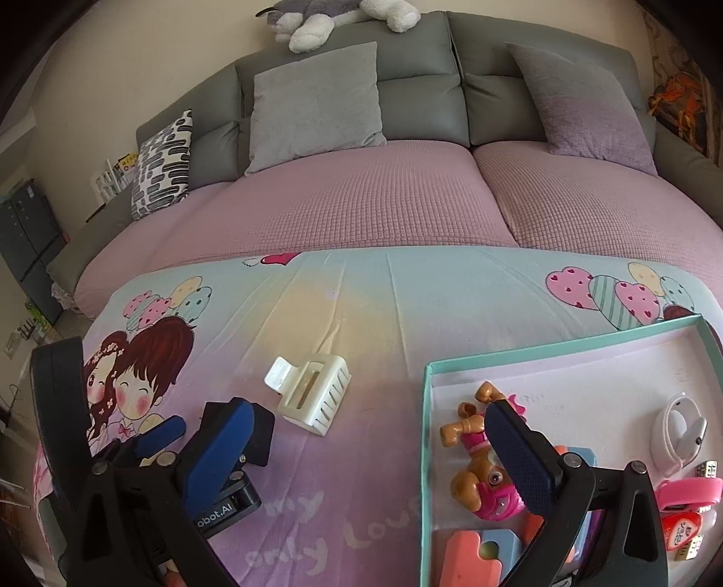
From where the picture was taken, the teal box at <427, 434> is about 14 cm away.
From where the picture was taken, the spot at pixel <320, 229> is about 38 cm away.
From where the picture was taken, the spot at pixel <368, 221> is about 36 cm away.
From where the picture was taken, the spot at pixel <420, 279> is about 25 cm away.
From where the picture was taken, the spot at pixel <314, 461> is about 17 cm away.
